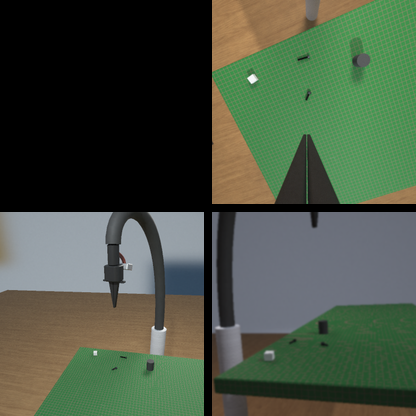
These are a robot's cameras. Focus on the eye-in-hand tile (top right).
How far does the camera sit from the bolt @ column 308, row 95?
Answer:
43.3 cm
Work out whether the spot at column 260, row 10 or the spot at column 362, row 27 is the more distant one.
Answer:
the spot at column 260, row 10
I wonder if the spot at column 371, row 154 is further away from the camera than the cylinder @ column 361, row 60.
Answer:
yes
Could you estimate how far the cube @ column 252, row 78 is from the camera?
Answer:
40.7 cm
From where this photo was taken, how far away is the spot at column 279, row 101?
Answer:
44.0 cm
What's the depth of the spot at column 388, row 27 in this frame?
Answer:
41.0 cm
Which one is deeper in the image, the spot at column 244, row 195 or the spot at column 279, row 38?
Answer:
the spot at column 244, row 195
